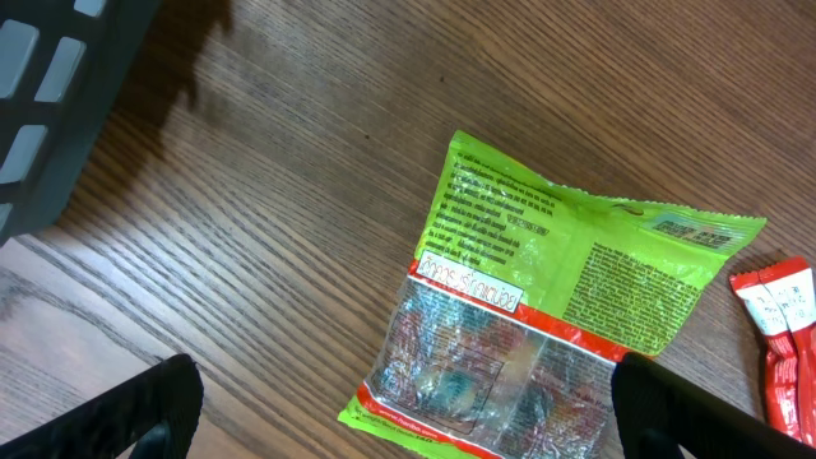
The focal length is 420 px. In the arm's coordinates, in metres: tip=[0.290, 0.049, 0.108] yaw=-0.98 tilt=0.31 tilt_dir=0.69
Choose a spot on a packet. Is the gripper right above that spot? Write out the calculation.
Packet: at (559, 273)
Going straight down, the gripper lands at: (414, 269)
Gap right in the picture ≈ 0.066 m
Gap up in the picture ≈ 0.001 m
Picture right, in the arm's axes = (cos(yaw), sin(yaw)) = (cos(-0.98), sin(-0.98)) = (0.557, -0.830)
Picture up, in the arm's axes = (-sin(yaw), cos(yaw)) = (0.830, 0.557)
Move = gap right * picture right + gap up * picture up = 0.066 * (0.557, -0.830) + 0.001 * (0.830, 0.557) = (0.038, -0.054) m
Target = tip + move = (0.290, 0.049) + (0.038, -0.054) = (0.328, -0.005) m
Length of the move = sqrt(0.038^2 + (-0.054)^2) = 0.066 m
Lined up (within 0.02 m)? 0.066 >= 0.02, so no
